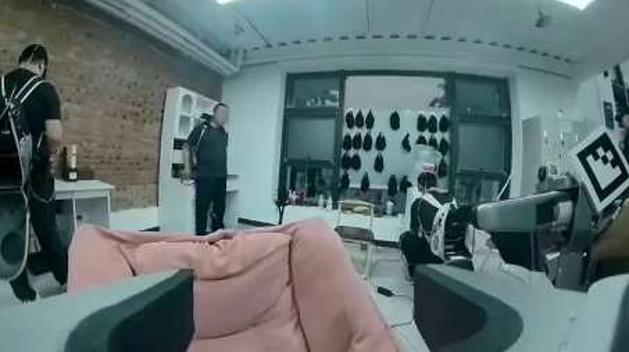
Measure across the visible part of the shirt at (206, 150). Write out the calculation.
Actual span ≈ 62.8 cm
Edges: (206, 122), (206, 178)
Apparent span = 178 − 122 = 56 px
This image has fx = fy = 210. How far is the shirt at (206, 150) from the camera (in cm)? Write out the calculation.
Distance from the camera = focal length × actual span / apparent span = 210 × 62.8 / 56 = 235.5 cm
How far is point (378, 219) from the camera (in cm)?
271.0
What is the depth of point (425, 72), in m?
2.811
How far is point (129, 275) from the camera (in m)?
0.311
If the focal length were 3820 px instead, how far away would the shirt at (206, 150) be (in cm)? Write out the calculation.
Distance from the camera = focal length × actual span / apparent span = 3820 × 62.8 / 56 = 4283.9 cm
